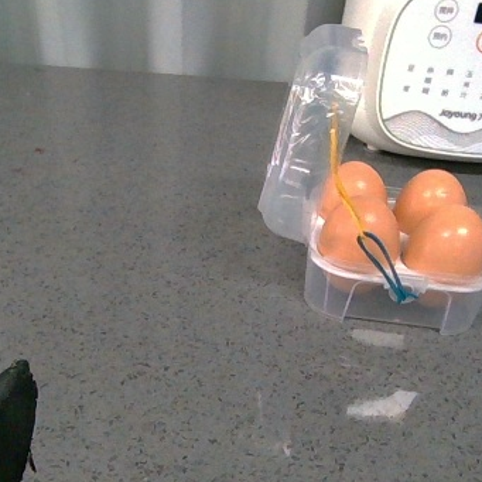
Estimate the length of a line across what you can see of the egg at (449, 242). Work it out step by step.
Real size ≈ 4.4 cm
Opposite edges: (437, 279), (462, 205)
Apparent size = sqrt((462 - 437)^2 + (279 - 205)^2) = 78 px
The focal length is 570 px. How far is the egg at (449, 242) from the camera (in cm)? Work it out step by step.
Distance = focal length * real size / apparent size = 570 * 4.4 / 78 = 32.2 cm
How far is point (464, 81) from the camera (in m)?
0.46
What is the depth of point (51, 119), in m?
0.59
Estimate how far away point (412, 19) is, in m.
0.44
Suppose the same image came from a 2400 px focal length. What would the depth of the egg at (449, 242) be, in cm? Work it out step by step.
Distance = focal length * real size / apparent size = 2400 * 4.4 / 78 = 135.4 cm
